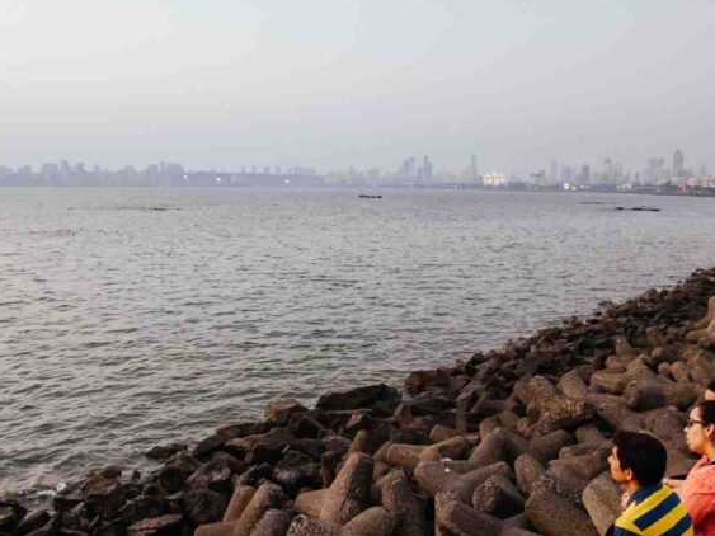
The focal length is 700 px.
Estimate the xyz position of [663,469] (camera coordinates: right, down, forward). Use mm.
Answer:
(1659, 1095, 3836)

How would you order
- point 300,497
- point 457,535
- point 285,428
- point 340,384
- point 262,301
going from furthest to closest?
point 262,301
point 340,384
point 285,428
point 300,497
point 457,535

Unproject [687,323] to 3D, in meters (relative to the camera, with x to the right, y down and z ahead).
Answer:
(8.07, 1.36, 17.40)

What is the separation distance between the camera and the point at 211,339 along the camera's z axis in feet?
58.4

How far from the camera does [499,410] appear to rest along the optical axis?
35.3 feet

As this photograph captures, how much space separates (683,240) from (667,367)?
46284 millimetres

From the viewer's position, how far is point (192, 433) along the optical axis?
1150 centimetres

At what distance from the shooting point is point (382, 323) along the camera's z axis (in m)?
20.2

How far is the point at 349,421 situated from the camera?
10.7 metres

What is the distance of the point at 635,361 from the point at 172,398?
27.3ft

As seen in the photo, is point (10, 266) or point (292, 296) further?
point (10, 266)

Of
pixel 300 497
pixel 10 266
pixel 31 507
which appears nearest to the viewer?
pixel 300 497

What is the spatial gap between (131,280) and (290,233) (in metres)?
30.1

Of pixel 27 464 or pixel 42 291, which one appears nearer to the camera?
pixel 27 464

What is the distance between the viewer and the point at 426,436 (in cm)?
974

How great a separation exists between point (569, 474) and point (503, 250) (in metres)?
37.2

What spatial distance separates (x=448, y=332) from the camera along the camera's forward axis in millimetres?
19417

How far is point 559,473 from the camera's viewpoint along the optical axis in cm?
632

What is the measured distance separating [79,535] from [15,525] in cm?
100

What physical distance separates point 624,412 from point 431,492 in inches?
132

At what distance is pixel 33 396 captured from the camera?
1321 cm

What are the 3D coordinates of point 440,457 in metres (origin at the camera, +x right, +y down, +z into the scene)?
(0.94, 2.17, 7.96)

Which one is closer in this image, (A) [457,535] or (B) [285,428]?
(A) [457,535]
